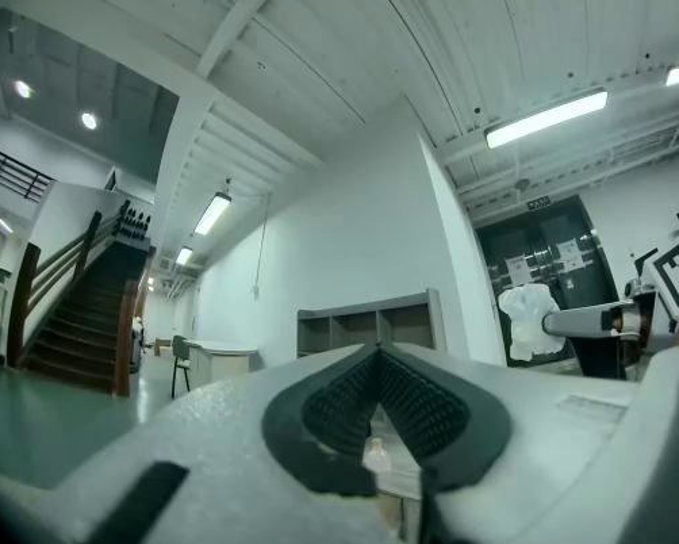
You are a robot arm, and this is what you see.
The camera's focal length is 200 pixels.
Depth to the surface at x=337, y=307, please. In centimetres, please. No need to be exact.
Roughly 122 cm

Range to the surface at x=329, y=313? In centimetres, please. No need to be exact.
Roughly 116 cm

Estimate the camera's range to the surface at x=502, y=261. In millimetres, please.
Roughly 2631 mm

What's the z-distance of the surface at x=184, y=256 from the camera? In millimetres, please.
Roughly 3590 mm

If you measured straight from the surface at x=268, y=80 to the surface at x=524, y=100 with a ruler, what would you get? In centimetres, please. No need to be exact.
Roughly 223 cm

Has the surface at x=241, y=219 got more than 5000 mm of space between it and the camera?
No

